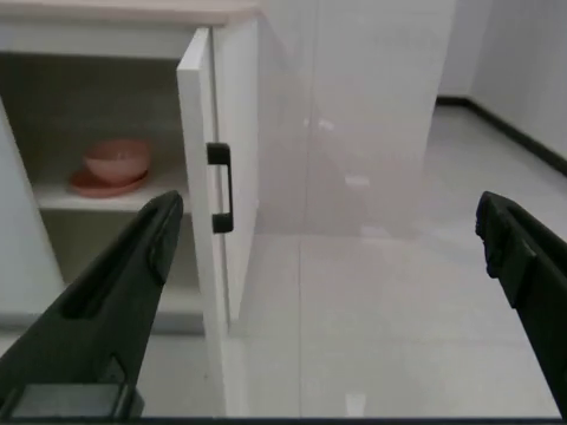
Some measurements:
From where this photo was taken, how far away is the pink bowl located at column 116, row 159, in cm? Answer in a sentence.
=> The pink bowl located at column 116, row 159 appears at a camera distance of 88.3 cm.
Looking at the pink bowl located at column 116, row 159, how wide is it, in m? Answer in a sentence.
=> In reality, the pink bowl located at column 116, row 159 is 0.129 m wide.
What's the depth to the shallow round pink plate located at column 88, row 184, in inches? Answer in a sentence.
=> The shallow round pink plate located at column 88, row 184 sits 32.6 in from the camera.
